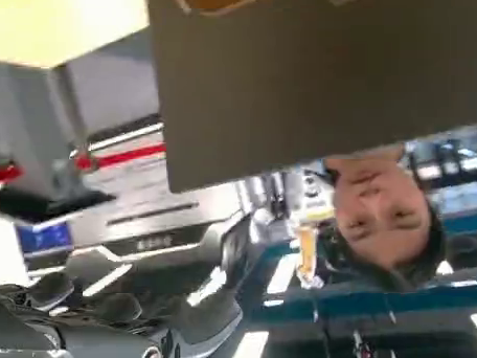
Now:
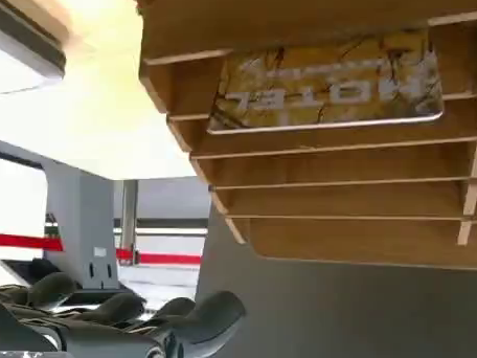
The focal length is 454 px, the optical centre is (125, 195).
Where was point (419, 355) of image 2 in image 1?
[376, 80]
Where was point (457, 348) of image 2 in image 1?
[406, 61]
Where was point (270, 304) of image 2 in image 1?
[233, 92]
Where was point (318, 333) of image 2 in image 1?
[283, 99]
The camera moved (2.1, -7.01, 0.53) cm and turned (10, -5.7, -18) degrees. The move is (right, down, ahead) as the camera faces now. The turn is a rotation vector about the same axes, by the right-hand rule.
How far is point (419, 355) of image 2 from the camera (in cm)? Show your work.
Match in image 1: (376, 80)
Lens distortion: too large to triangulate
Depth ≈ 29.7 cm
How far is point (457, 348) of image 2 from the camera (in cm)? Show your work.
Match in image 1: (406, 61)
Lens distortion: too large to triangulate
Depth ≈ 29.0 cm
